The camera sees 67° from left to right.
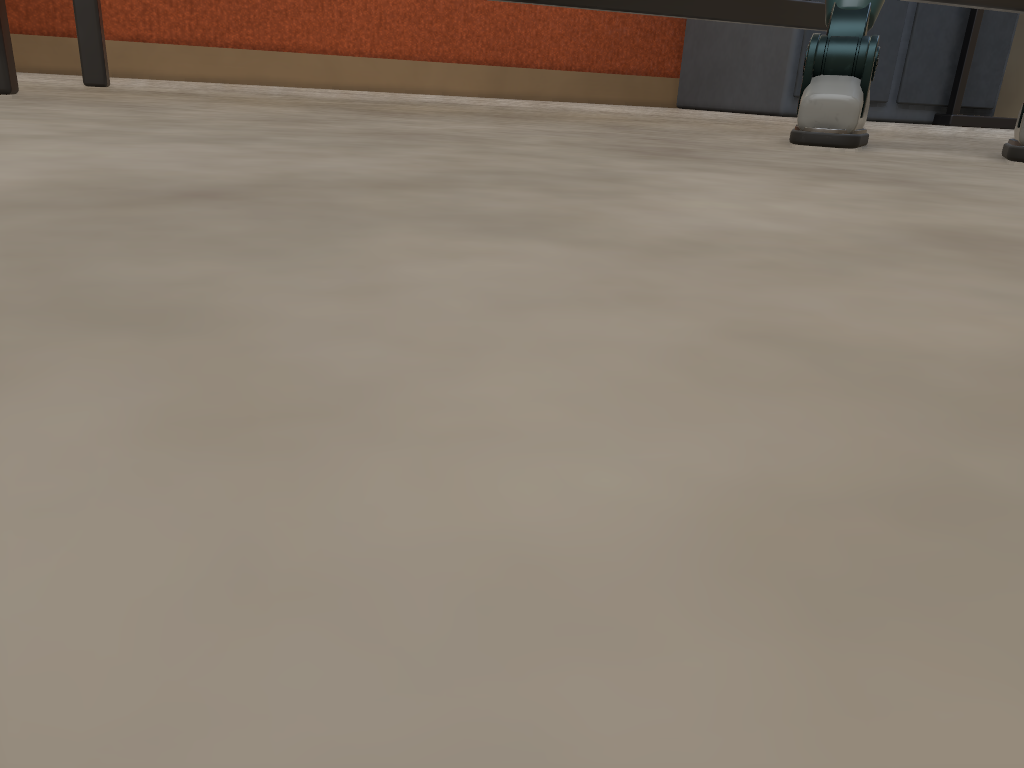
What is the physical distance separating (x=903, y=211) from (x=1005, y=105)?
15.695ft

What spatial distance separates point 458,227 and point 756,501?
0.193m

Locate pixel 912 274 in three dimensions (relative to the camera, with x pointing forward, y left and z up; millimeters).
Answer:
(235, -121, 33)

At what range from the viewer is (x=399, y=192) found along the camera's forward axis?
0.347 metres

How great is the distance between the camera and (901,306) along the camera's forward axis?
7.69 inches

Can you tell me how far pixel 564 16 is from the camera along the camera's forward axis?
3918 millimetres

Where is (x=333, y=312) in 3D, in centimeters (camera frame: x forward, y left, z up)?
(16.3, 3.7, 1.5)

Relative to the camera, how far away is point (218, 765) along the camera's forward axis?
5.5cm

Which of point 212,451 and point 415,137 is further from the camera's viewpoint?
point 415,137

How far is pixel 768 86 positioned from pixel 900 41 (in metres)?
0.573

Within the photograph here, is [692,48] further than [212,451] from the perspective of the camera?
Yes

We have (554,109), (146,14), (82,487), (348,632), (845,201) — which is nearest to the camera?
(348,632)

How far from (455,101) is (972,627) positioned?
2.623 m

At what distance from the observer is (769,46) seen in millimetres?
3347

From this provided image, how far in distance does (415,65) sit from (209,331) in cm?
393.6

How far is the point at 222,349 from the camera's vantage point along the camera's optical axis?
0.137 metres

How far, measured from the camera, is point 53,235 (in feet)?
0.721

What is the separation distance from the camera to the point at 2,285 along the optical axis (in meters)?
0.168

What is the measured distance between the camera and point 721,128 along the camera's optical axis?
1428mm

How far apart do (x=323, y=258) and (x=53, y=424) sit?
0.114 meters

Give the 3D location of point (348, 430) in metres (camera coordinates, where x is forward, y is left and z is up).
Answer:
(0.108, 0.023, -0.006)

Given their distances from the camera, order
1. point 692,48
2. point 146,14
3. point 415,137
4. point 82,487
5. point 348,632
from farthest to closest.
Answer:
1. point 692,48
2. point 146,14
3. point 415,137
4. point 82,487
5. point 348,632
